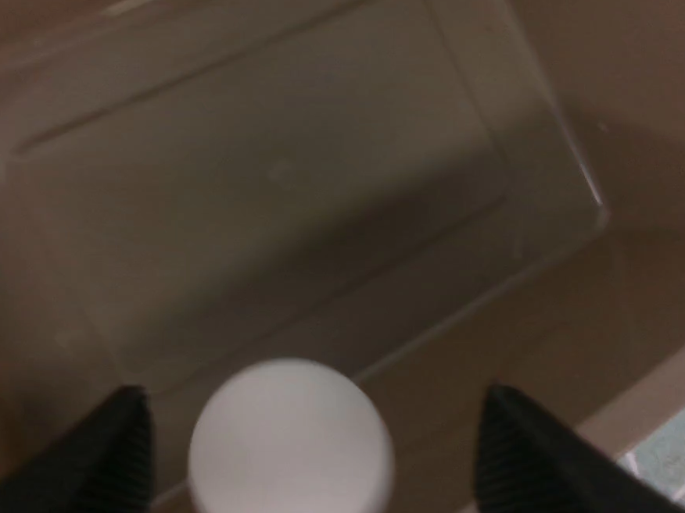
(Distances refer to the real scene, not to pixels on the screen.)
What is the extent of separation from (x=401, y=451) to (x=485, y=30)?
7.28 inches

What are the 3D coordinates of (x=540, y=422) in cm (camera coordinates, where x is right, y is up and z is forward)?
(2.8, -2.3, 10.1)

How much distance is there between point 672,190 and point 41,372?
9.53 inches

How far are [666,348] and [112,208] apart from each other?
18.1cm

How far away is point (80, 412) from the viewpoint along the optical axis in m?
0.232

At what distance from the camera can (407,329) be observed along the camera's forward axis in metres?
0.274

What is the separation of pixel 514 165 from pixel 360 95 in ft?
0.239

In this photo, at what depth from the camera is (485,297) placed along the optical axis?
0.287 metres

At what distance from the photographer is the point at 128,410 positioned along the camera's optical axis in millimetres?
101

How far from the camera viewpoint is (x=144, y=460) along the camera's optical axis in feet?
0.360

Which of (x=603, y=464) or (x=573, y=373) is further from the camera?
(x=573, y=373)

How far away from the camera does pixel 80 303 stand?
0.773 feet

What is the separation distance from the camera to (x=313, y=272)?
0.866ft

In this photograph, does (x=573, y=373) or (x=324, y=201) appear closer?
(x=573, y=373)

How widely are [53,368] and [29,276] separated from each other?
3.2 centimetres

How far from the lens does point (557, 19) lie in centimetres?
29.6

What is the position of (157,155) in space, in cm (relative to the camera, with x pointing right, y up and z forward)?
(-6.7, 3.6, 25.1)

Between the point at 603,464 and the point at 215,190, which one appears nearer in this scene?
the point at 603,464

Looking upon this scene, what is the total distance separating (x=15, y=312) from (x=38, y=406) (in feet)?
0.105

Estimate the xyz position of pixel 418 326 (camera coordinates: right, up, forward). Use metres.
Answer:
(0.030, -0.027, 0.276)

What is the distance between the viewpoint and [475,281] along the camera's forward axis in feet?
0.939

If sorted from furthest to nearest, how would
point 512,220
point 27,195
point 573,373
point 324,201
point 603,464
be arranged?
point 512,220 > point 324,201 > point 27,195 > point 573,373 > point 603,464

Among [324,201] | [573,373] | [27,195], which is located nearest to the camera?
[573,373]
